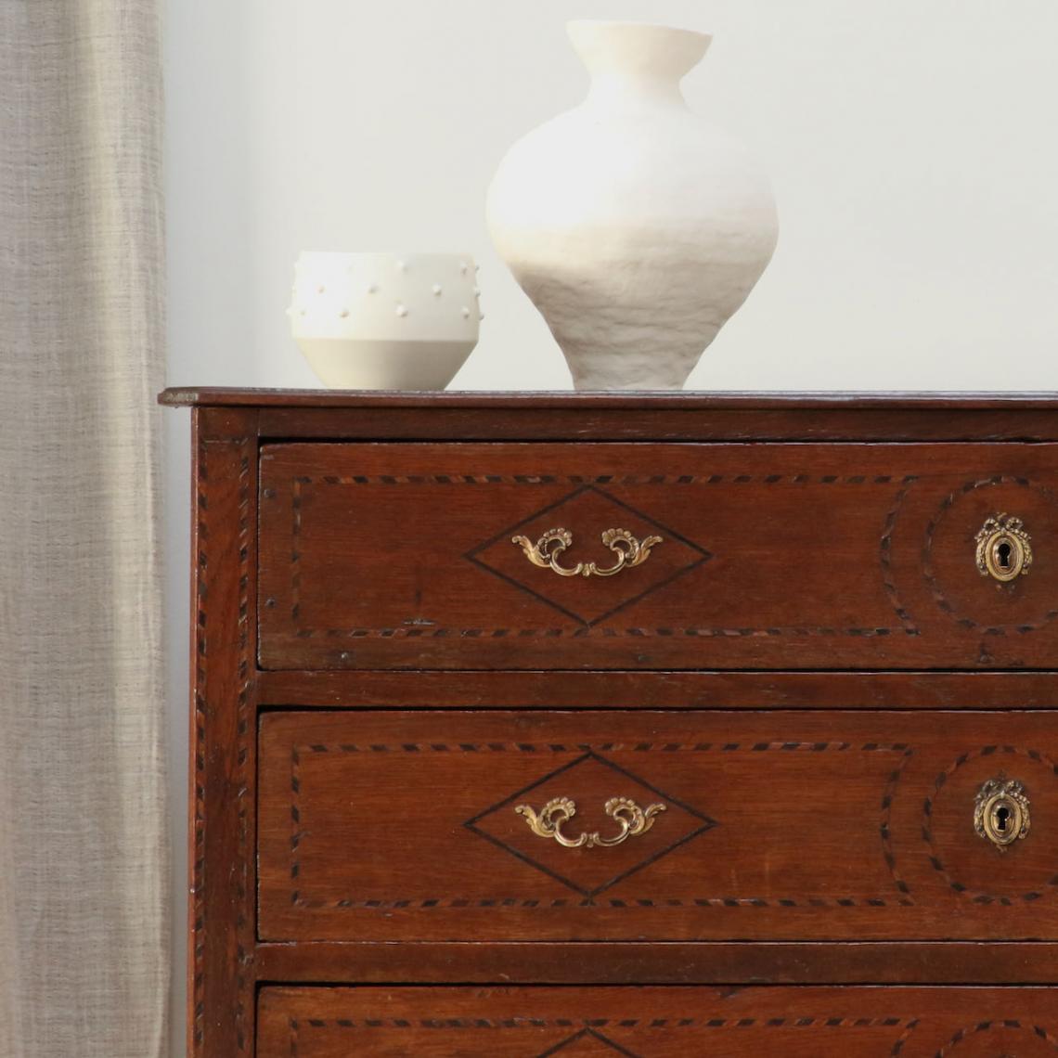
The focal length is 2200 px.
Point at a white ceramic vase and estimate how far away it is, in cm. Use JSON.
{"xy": [634, 214], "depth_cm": 185.8}
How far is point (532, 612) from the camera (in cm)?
173.8
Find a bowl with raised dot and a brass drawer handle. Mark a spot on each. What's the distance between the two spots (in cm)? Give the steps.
Bowl with raised dot: at (384, 318), depth ~ 184.7 cm
Brass drawer handle: at (565, 539), depth ~ 173.4 cm
Gap across the image ~ 23.8 cm
Depth gap = 184.7 - 173.4 = 11.3 cm
Distance = sqrt(gap across the image**2 + depth gap**2) = sqrt(23.8**2 + 11.3**2) = 26.3 cm
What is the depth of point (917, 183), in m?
2.391
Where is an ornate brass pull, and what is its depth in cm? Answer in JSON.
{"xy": [587, 840], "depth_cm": 174.2}
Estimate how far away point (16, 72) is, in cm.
223.6
